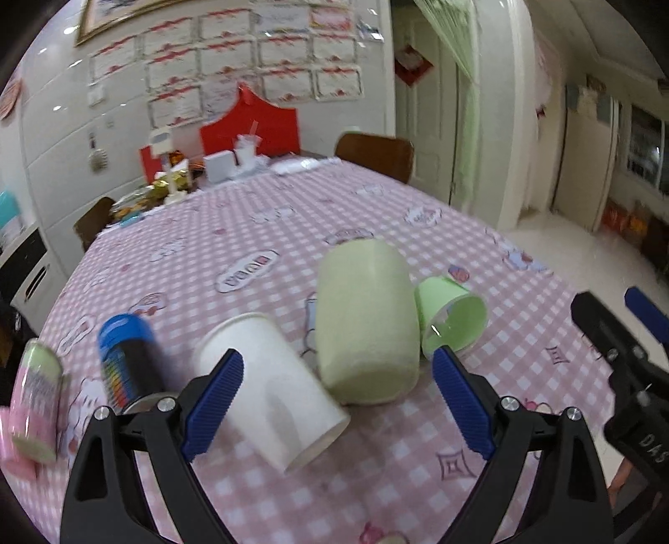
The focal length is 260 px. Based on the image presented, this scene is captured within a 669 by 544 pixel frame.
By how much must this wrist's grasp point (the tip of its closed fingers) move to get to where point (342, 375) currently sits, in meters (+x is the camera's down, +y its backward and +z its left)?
(0.018, -0.006, -0.003)

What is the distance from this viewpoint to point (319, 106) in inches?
43.38

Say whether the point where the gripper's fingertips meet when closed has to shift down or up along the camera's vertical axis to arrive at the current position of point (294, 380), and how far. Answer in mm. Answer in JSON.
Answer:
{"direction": "down", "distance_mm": 20}

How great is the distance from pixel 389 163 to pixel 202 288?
68.6cm

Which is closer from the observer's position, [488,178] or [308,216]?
[308,216]

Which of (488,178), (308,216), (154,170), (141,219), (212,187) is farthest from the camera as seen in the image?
(488,178)

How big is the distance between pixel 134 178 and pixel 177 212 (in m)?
0.71

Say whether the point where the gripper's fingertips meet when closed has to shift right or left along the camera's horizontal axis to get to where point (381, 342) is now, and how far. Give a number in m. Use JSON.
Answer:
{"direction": "right", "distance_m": 0.025}

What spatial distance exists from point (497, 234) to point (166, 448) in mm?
454

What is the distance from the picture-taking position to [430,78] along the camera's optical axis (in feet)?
5.06

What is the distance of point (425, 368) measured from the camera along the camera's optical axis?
19.2 centimetres

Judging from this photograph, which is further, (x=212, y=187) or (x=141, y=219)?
(x=212, y=187)

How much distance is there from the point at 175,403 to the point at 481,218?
2426mm

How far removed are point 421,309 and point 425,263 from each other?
0.452ft

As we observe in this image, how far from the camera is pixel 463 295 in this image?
0.17 meters

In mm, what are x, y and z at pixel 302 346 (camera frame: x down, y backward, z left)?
(58, -219, 30)

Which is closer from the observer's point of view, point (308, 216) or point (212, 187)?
point (308, 216)

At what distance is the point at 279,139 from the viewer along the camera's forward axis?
941mm

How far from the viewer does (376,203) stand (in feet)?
1.53

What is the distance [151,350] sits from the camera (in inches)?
6.10

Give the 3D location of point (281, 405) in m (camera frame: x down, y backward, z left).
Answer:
(0.065, -0.121, 0.029)

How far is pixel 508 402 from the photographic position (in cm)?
6.5

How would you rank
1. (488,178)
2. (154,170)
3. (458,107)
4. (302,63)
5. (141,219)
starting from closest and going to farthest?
(141,219), (154,170), (302,63), (458,107), (488,178)

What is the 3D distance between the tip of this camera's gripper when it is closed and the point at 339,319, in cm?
2.6

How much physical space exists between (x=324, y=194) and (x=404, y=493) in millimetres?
513

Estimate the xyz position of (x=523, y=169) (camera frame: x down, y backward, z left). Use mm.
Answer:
(-897, -1537, -1516)

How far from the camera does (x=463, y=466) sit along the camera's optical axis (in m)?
0.12
